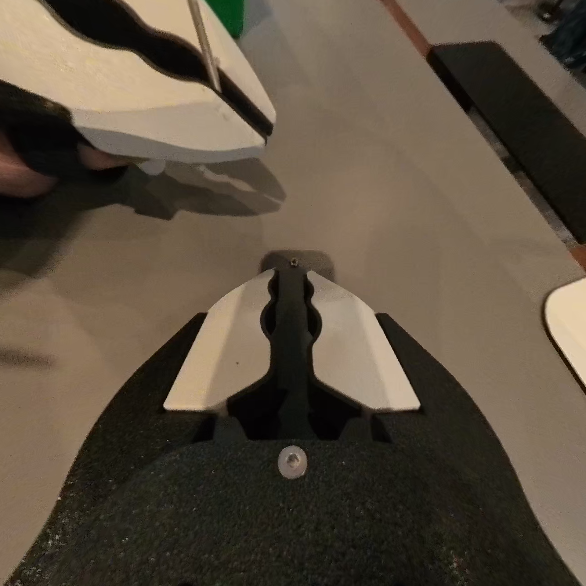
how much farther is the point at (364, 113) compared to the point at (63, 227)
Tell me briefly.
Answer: 69 mm behind.
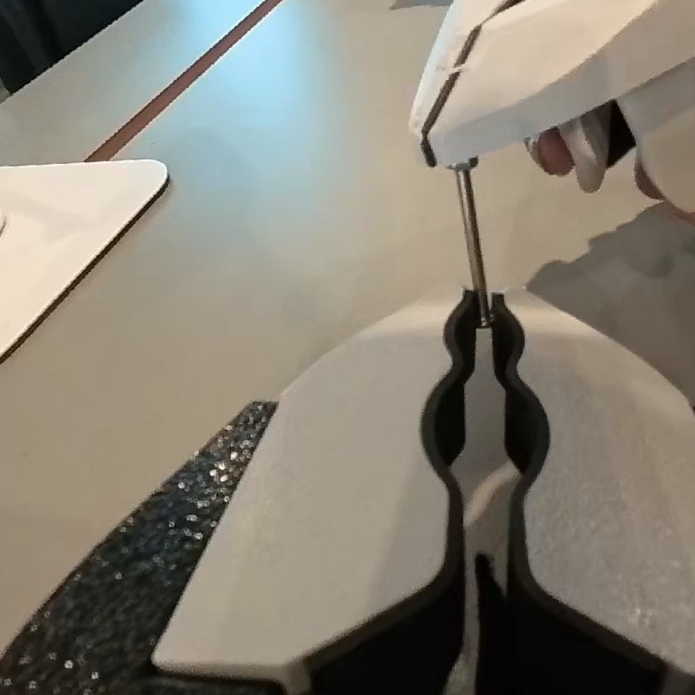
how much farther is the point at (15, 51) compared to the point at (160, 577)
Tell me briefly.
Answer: 994 mm behind.
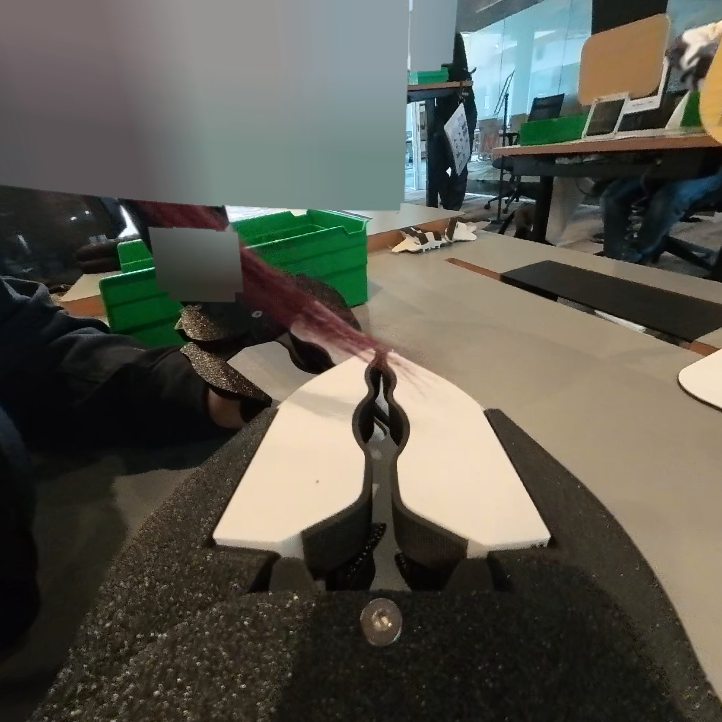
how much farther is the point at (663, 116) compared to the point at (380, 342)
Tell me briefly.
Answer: 1104 mm behind.
